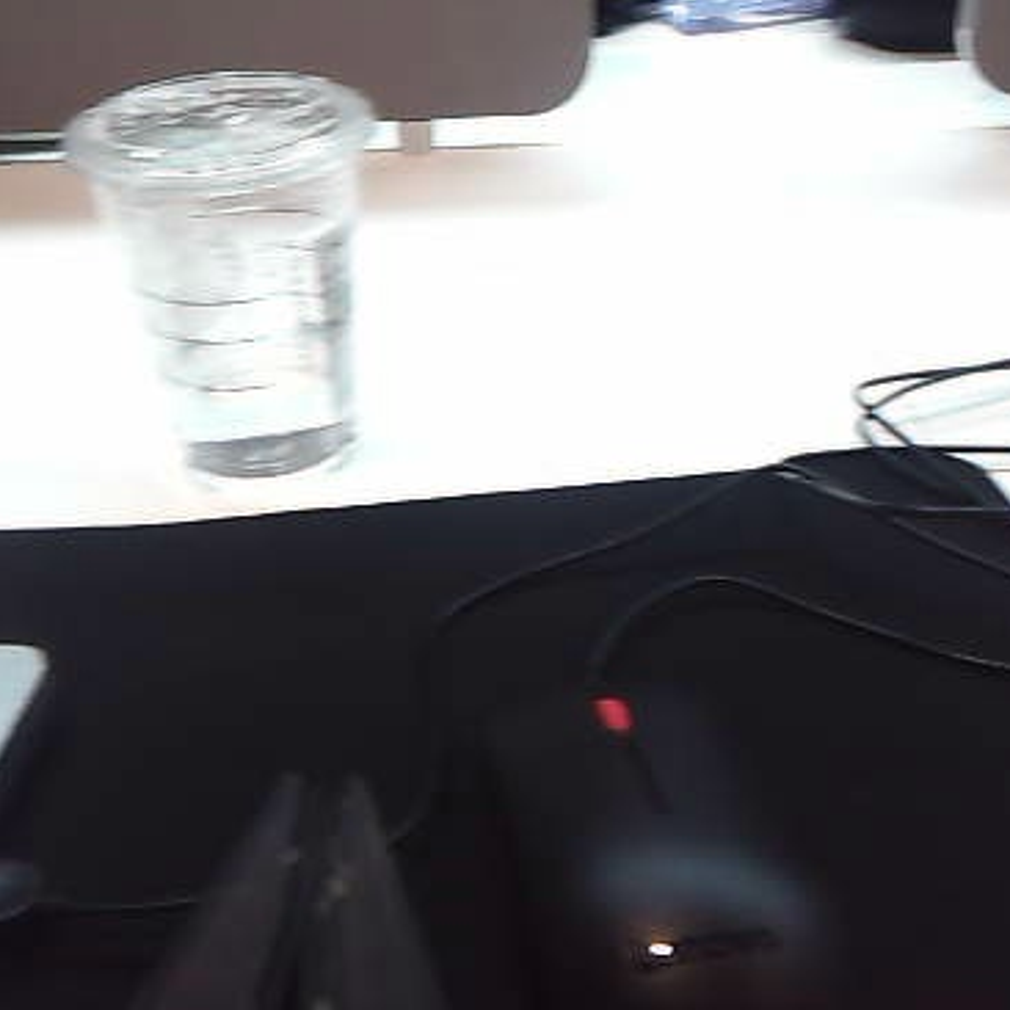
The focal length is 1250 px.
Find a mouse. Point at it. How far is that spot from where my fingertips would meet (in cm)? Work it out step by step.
Where the fingertips would meet: at (329, 835), depth ≈ 9.6 cm
Mouse: at (666, 895), depth ≈ 24.1 cm
Ahead = object depth - fingertip depth = 24.1 - 9.6 = 14.5 cm
Right of the fingertips ≈ 5.1 cm
Down from the fingertips ≈ 6.8 cm
Total distance = √(ahead² + right² + down²) = √(14.5² + 5.1² + 6.8²) = 16.8 cm
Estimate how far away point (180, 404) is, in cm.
41.6
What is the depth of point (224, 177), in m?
0.361
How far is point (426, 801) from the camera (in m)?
0.294
